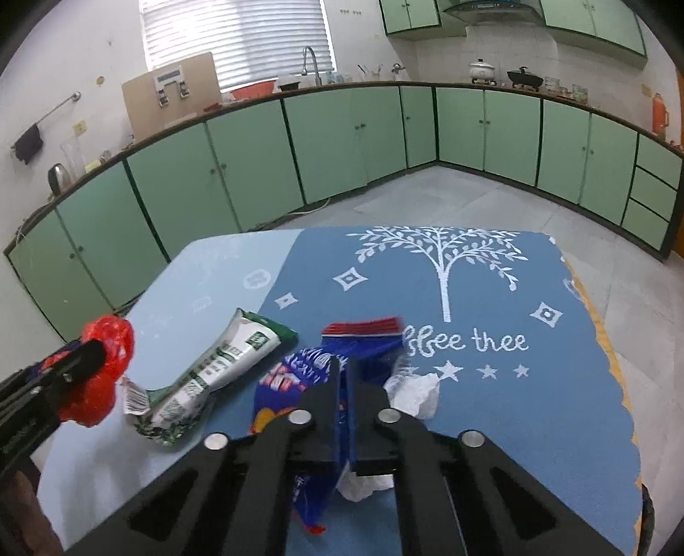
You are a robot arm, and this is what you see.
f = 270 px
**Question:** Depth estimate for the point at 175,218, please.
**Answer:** 118.1 centimeters

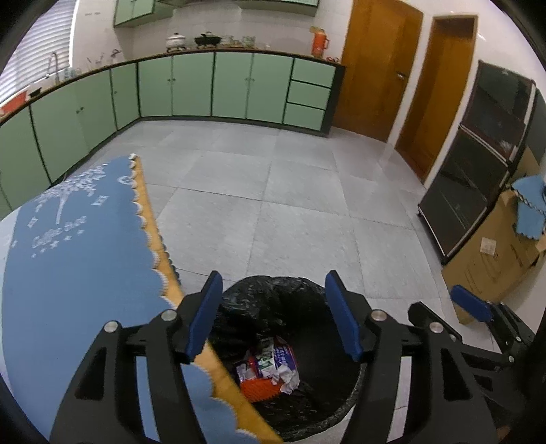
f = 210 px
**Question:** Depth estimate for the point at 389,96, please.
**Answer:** 194.0 centimeters

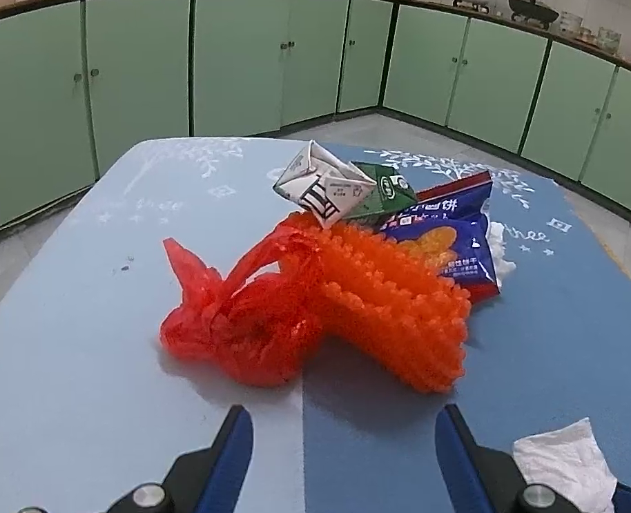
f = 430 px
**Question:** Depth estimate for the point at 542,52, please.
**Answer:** 178.0 centimeters

